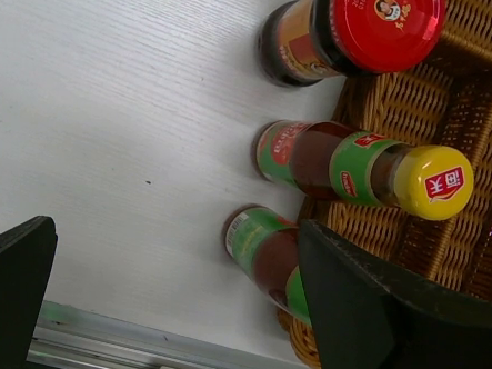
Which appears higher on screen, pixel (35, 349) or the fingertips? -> In the 2D image, the fingertips appear higher than pixel (35, 349).
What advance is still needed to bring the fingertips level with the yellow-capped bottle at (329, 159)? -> 8.4 cm in the pointing direction.
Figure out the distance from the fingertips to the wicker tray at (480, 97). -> 32.9 cm.
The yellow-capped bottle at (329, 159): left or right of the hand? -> My answer: right.
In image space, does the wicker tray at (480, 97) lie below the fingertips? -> No.
